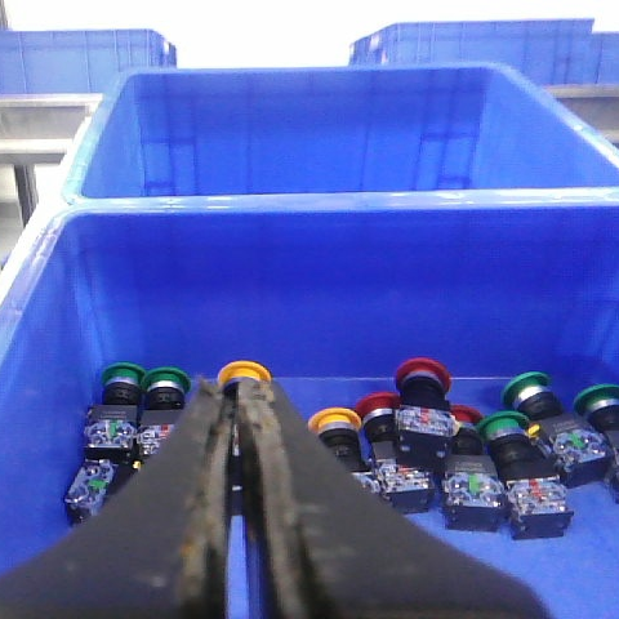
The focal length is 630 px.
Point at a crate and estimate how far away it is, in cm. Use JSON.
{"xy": [396, 134], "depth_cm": 69.6}
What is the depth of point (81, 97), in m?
1.046
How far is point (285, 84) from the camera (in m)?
0.672
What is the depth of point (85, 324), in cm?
45.4
